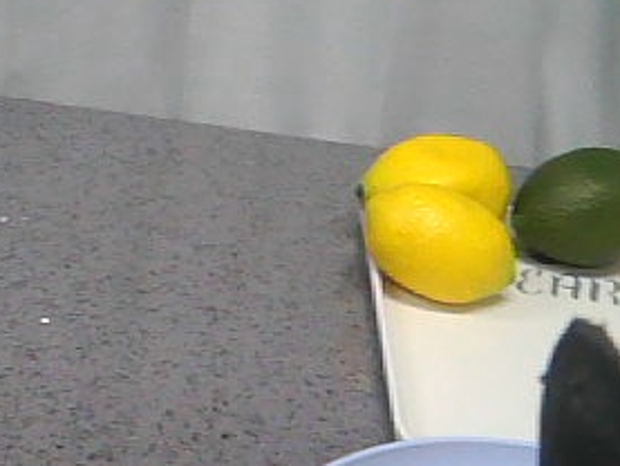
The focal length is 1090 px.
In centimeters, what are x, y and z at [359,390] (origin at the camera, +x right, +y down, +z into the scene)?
(2.2, 7.0, 49.7)

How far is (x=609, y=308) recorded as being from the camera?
0.605 metres

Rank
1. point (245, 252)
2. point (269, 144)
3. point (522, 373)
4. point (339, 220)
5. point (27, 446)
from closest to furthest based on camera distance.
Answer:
point (27, 446) < point (522, 373) < point (245, 252) < point (339, 220) < point (269, 144)

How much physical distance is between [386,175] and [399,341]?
0.108 meters

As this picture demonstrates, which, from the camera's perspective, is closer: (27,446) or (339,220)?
(27,446)

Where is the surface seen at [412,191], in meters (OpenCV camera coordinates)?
(0.052, -0.021, 0.567)

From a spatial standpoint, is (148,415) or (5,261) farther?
(5,261)

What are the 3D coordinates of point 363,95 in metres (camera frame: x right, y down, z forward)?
(0.036, -0.094, 0.754)

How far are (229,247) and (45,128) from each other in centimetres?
18.1

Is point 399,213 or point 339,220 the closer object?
point 399,213

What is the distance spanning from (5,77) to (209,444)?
1.244 feet

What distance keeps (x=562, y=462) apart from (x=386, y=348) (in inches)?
15.94

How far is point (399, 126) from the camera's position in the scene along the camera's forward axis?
76.8cm

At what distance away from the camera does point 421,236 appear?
552 mm

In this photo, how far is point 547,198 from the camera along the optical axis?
2.028 feet

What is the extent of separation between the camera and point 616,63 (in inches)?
29.62

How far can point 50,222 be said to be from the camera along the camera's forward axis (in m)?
0.587

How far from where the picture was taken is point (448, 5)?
727 millimetres

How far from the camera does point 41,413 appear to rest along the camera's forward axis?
44.2 cm

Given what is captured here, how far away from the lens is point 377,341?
21.12 inches

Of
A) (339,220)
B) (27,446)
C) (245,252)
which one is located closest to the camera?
(27,446)

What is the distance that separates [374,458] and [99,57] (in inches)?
16.19

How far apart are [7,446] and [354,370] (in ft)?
0.545
